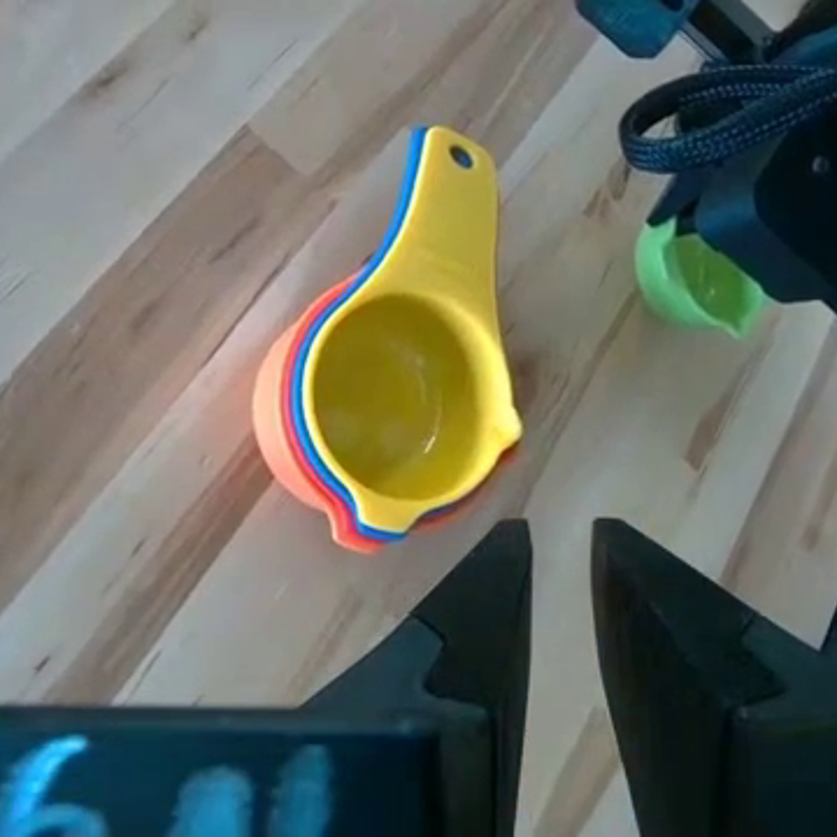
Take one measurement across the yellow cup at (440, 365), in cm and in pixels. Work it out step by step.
Actual size ≈ 7.6 cm
Edge pixels: (325, 291), (517, 414)
Size in the image = √((517 − 325)² + (414 − 291)²) = 228 px
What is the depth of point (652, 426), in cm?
38.0
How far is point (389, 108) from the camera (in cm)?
31.4
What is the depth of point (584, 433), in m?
0.358
